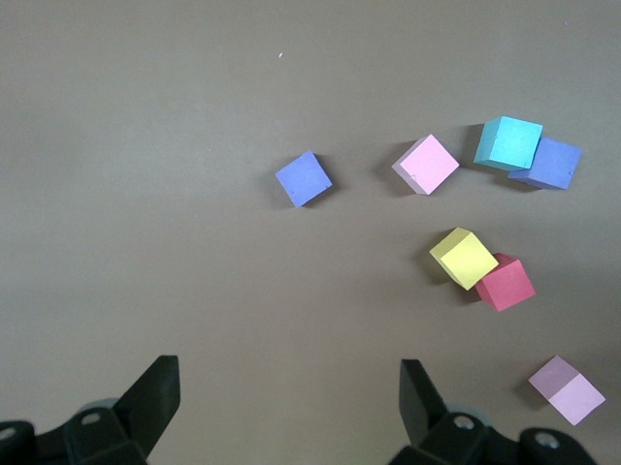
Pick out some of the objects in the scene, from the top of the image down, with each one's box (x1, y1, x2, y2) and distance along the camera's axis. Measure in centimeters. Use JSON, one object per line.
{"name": "blue cube", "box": [474, 116, 542, 170], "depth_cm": 52.0}
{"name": "pink cube", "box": [392, 135, 459, 195], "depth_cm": 52.5}
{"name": "blue cube", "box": [508, 138, 581, 190], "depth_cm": 52.4}
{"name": "blue cube", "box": [276, 151, 332, 207], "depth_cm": 53.4}
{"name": "yellow cube", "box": [430, 228, 499, 290], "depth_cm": 54.0}
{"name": "pink cube", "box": [475, 253, 536, 312], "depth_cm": 54.4}
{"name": "pink cube", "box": [529, 356, 605, 425], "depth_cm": 56.0}

